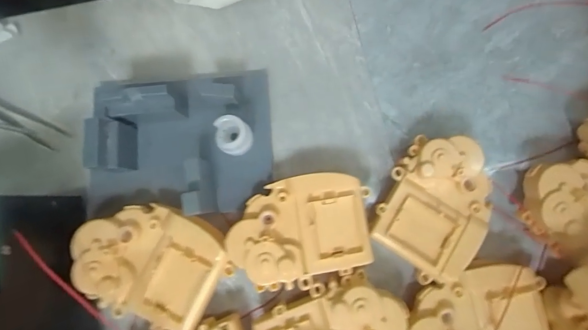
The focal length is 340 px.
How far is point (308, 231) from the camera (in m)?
0.23
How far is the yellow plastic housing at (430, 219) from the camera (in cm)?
25.2
